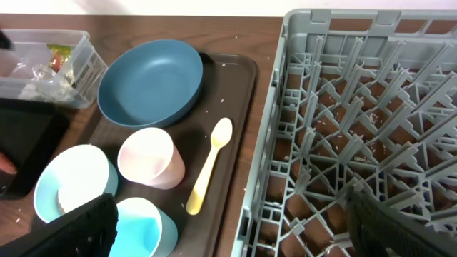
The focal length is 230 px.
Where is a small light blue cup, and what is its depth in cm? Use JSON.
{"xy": [146, 238], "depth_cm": 32.8}
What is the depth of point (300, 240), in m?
0.290
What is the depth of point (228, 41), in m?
0.502
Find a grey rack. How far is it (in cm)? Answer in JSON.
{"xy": [359, 123], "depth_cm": 35.7}
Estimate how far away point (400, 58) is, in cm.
38.1
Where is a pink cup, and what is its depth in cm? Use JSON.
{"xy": [150, 160], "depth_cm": 34.2}
